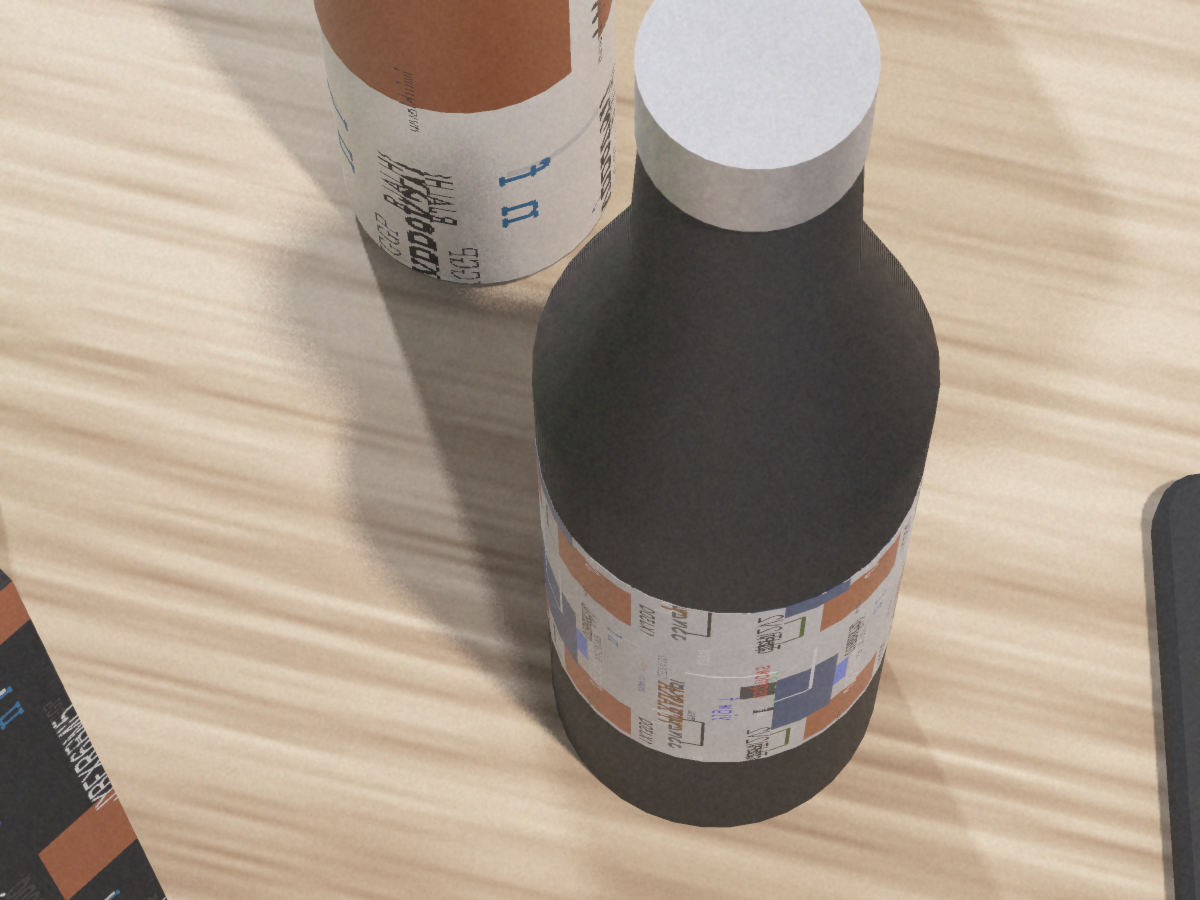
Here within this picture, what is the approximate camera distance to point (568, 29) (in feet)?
1.894

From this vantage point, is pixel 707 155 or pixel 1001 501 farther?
pixel 1001 501

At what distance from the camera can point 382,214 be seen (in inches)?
25.17

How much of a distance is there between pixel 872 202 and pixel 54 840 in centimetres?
23.4

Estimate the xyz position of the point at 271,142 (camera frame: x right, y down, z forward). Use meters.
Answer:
(-0.065, -0.060, 0.670)

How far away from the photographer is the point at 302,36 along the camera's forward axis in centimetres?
67.9

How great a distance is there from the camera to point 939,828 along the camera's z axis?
61.6cm

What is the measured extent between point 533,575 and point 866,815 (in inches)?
3.01

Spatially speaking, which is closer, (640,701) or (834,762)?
(640,701)

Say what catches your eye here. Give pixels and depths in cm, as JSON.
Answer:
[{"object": "bottle", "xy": [732, 423], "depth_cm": 46.7}]

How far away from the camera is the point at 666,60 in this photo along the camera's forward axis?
41.4 cm

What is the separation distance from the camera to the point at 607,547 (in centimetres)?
50.3

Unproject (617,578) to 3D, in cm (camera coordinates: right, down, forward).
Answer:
(0.3, 1.9, 51.2)

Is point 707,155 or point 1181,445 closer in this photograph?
point 707,155

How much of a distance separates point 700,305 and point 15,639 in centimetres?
9.9

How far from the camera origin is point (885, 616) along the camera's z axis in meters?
0.556

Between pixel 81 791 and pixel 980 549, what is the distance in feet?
0.670

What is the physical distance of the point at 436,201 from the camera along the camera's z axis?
62.2 cm
